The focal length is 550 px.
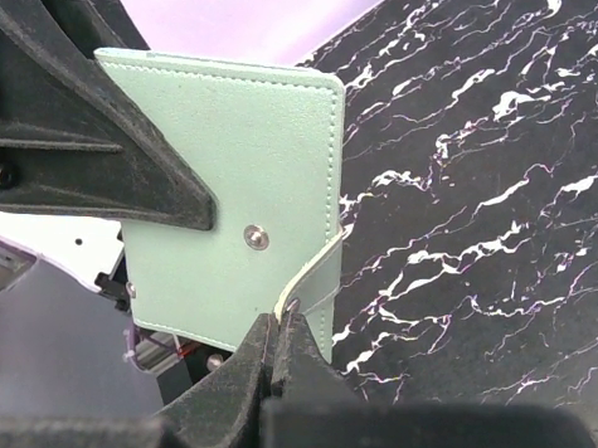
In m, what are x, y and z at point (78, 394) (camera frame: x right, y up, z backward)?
(-0.269, -0.209, -0.656)

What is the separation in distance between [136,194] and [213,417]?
114 millimetres

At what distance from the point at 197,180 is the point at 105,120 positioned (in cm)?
3.2

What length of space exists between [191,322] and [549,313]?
365 millimetres

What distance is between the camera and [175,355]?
0.610 metres

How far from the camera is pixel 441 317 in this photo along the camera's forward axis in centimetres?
49.9

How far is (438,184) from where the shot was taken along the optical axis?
57.0 centimetres

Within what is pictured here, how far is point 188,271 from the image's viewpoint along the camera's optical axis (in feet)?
0.627

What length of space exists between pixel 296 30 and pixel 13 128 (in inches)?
25.67

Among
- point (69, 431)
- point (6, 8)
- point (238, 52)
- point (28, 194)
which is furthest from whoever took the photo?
point (238, 52)

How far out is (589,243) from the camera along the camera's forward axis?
0.473 m

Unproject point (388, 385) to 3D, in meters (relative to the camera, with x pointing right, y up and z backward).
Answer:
(0.082, -0.149, -0.491)

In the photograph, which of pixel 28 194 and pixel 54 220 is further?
pixel 54 220

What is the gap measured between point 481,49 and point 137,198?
555 mm

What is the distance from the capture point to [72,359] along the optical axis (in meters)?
0.689

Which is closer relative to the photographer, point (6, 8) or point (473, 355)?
point (6, 8)

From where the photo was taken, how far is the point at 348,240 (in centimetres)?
58.7

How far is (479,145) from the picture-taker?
1.873 ft

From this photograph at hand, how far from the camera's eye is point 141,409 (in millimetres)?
604

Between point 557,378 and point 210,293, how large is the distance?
1.168 ft

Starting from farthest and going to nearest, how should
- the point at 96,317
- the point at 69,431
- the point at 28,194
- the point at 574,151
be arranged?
the point at 96,317 > the point at 574,151 > the point at 28,194 > the point at 69,431

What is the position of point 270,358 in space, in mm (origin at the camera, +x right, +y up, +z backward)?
(-6, -27, -108)

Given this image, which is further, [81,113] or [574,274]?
[574,274]
